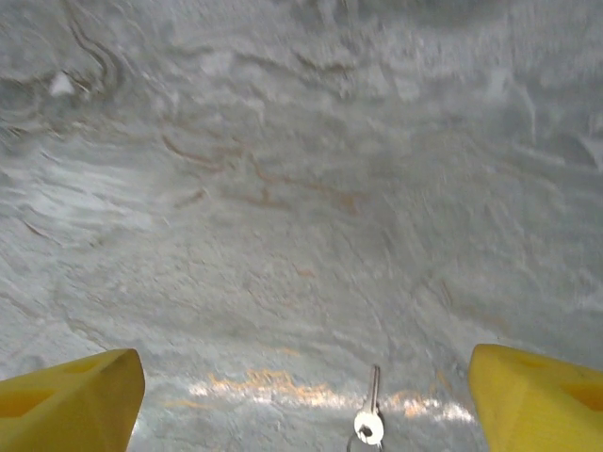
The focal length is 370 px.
alignment offset from the gripper's centerline to the small silver metal key located at (369, 419): Right 36 millimetres / down 108 millimetres.
forward distance from fingertips along the tool axis to the small silver metal key located at (369, 419): 66 millimetres.
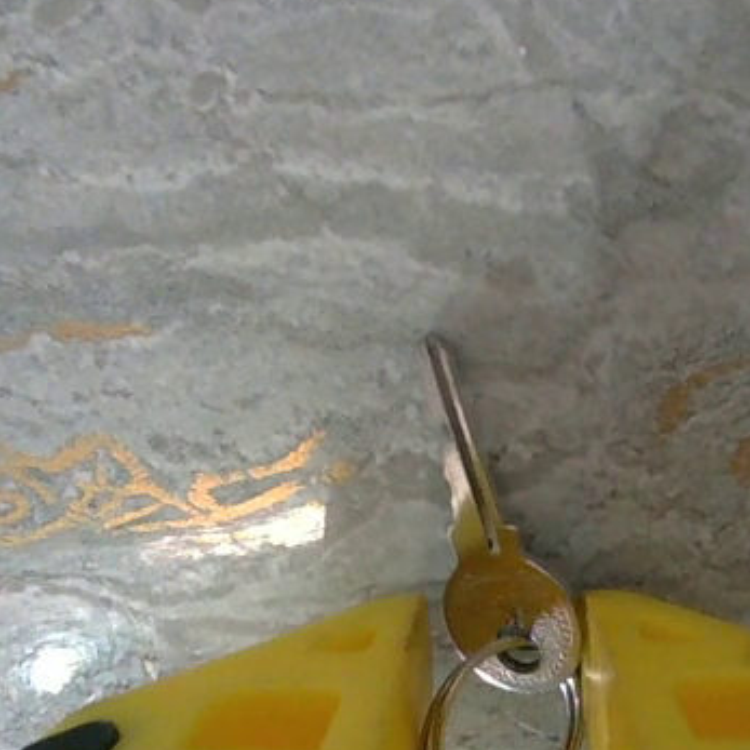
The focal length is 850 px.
alignment offset from the gripper's centerline to the brass key located at (465, 467): Left 5 millimetres / up 18 millimetres.
forward distance from fingertips along the tool axis to the brass key located at (465, 467): 6 millimetres.
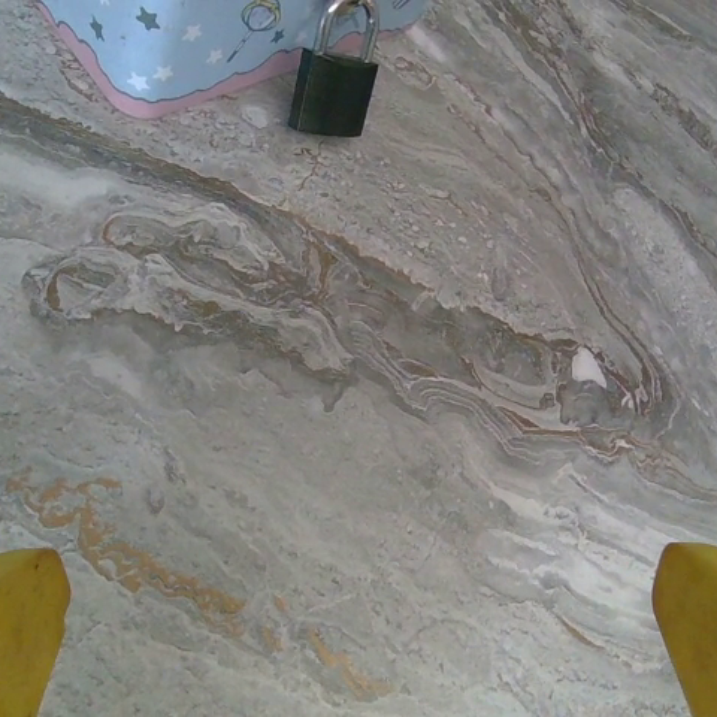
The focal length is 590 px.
alignment offset from the gripper's centerline to the pale blue tin located at (200, 42): Left 49 millimetres / up 83 millimetres.
forward distance from fingertips along the tool axis to the pale blue tin located at (200, 42): 136 millimetres.
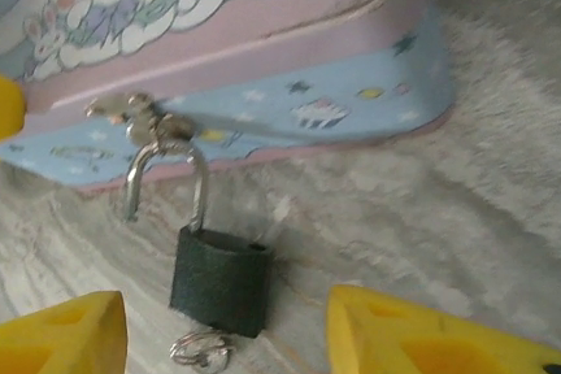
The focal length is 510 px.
alignment offset from the gripper's centerline to the key located at (200, 352): Left 8 millimetres / down 73 millimetres.
forward distance from fingertips along the tool axis to the hasp located at (147, 118): 67 millimetres.
